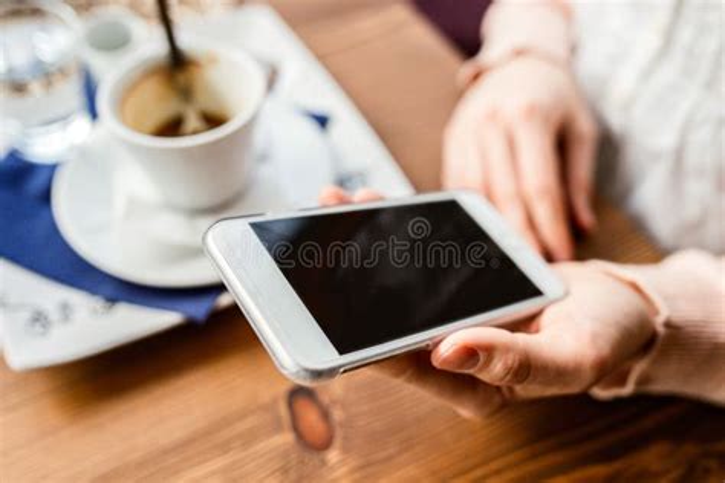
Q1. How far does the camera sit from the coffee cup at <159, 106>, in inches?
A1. 19.9 inches

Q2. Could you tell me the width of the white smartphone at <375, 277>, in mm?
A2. 65 millimetres

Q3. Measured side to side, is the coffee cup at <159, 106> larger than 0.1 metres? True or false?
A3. false

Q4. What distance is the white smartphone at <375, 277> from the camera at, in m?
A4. 0.413 metres

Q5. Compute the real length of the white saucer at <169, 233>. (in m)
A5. 0.142 metres

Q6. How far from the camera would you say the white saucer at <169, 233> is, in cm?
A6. 48.7 centimetres

